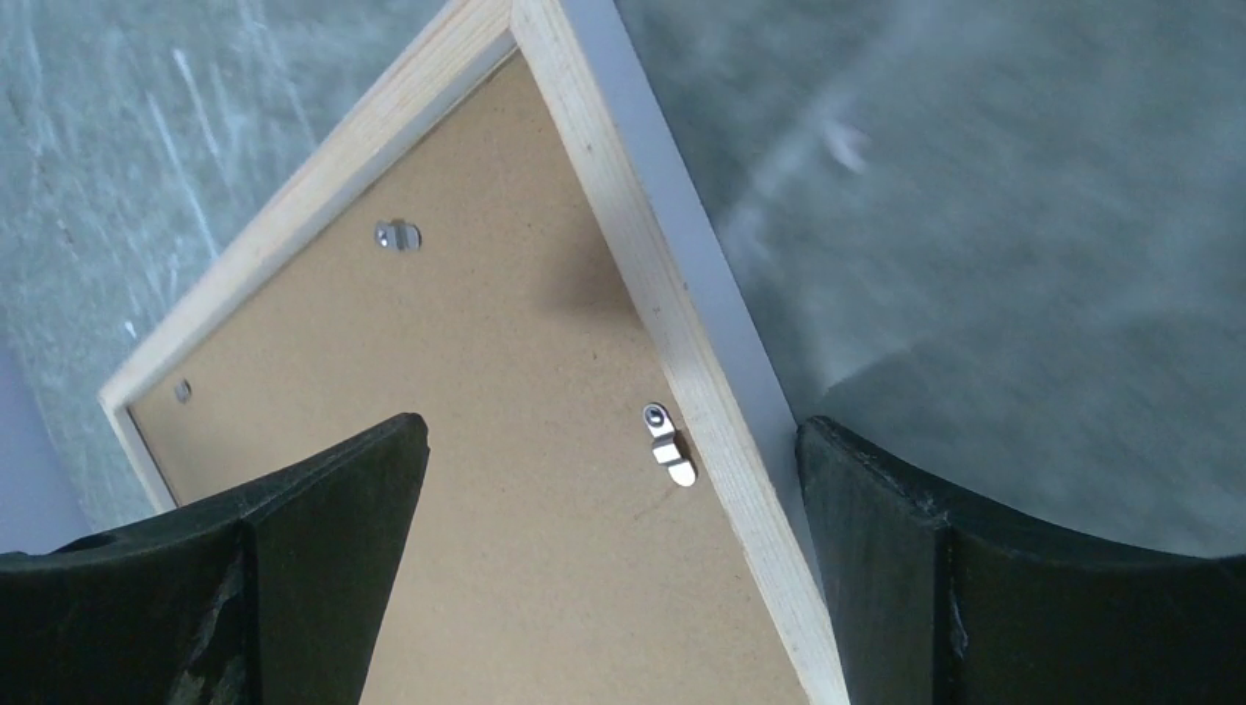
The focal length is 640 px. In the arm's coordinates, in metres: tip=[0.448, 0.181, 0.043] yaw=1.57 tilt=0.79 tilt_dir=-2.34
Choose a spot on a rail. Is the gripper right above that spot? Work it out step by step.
Rail: pixel (691, 366)
Spot straight below the gripper: (653, 403)
Offset right in the image ~ 0.014 m
Offset up in the image ~ 0.015 m
Image right, in the arm's axes = (cos(yaw), sin(yaw)) = (cos(1.57), sin(1.57)) = (0.001, 1.000)
Image up, in the arm's axes = (-sin(yaw), cos(yaw)) = (-1.000, 0.001)
Move = offset right * image right + offset up * image up = 0.014 * (0.001, 1.000) + 0.015 * (-1.000, 0.001) = (-0.015, 0.014) m
Target = tip + move = (0.448, 0.181) + (-0.015, 0.014) = (0.433, 0.195) m
Distance to move = sqrt((-0.015)**2 + 0.014**2) = 0.021 m
Lined up (within 0.02 m)? 0.021 >= 0.02, so no
